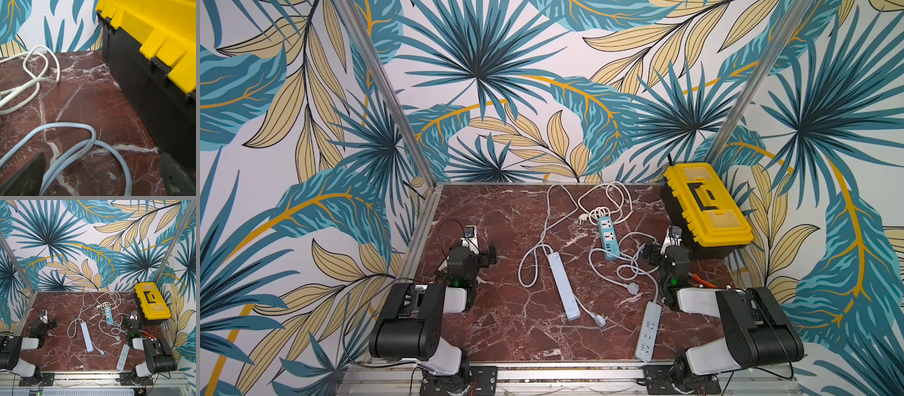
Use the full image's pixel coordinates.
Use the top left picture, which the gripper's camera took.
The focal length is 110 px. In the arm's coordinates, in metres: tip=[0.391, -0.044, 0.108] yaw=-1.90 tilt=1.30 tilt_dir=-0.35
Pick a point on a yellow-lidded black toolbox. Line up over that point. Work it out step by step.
Yellow-lidded black toolbox: pixel (188, 62)
Where the gripper would land: (98, 185)
Error right in the image ≈ 0.074 m
Error up in the image ≈ 0.057 m
Image right, in the arm's axes = (cos(yaw), sin(yaw)) = (cos(-1.90), sin(-1.90)) = (-0.323, -0.946)
Image up, in the arm's axes = (-sin(yaw), cos(yaw)) = (0.946, -0.323)
Move = error right × image right + error up × image up = 0.074 × (-0.323, -0.946) + 0.057 × (0.946, -0.323) = (0.030, -0.088) m
Goal = tip + move = (0.391, -0.044) + (0.030, -0.088) = (0.421, -0.132) m
Distance to move = √(0.030² + (-0.088)²) = 0.093 m
Already lined up (within 0.02 m)? 0.093 ≥ 0.02, so no
